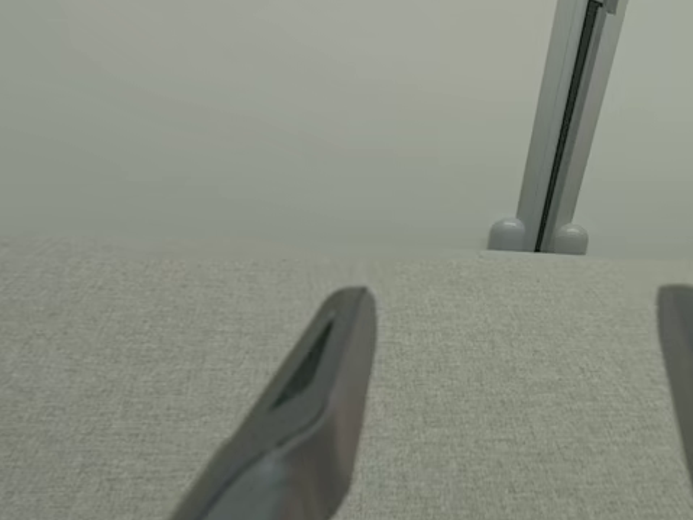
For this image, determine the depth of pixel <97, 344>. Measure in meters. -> 0.330 meters
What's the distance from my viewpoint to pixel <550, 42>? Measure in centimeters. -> 67.3 centimeters
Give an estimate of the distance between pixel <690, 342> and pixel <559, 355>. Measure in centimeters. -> 25.1 centimeters
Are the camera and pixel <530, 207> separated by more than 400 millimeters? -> Yes
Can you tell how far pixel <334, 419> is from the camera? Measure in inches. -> 3.4 inches
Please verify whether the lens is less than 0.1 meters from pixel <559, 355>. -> No
